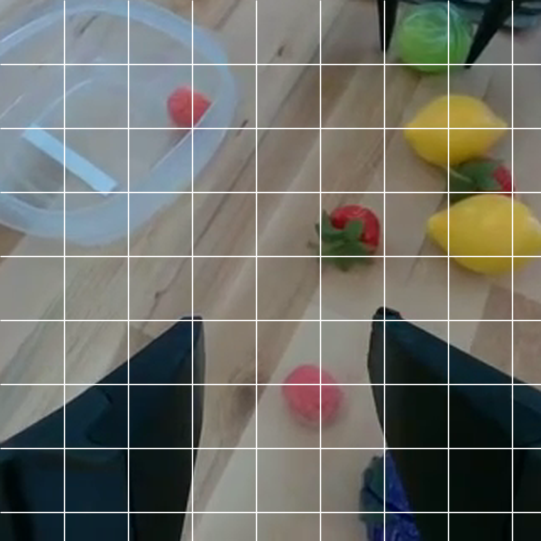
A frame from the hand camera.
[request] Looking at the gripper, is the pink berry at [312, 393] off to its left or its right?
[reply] Right
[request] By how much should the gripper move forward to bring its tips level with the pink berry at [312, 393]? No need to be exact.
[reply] Approx. 5 inches
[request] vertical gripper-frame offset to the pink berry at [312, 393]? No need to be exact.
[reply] Down by 4 inches
